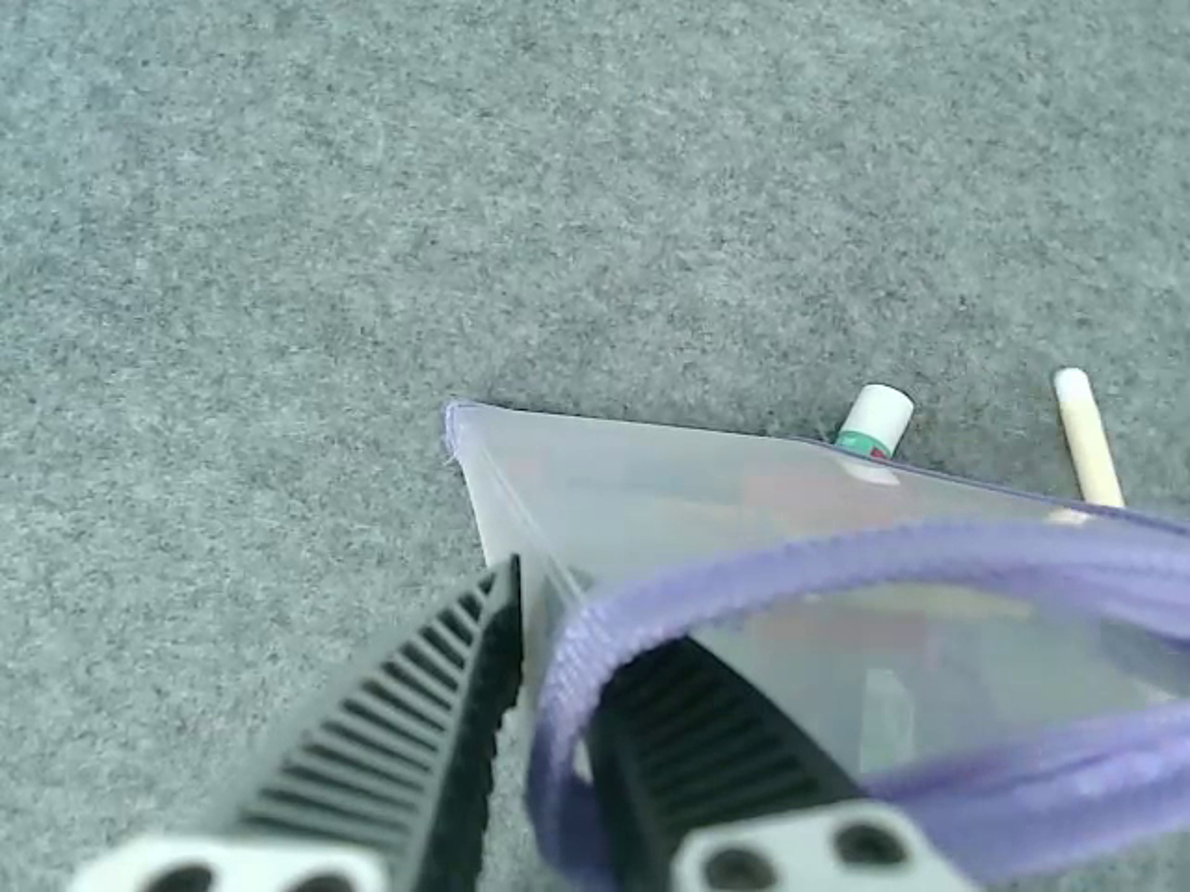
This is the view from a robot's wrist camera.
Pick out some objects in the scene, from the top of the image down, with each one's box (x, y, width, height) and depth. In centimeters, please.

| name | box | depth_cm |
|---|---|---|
| white marker pen | [1054, 368, 71, 139] | 31.9 |
| white green glue stick | [835, 385, 80, 74] | 29.3 |

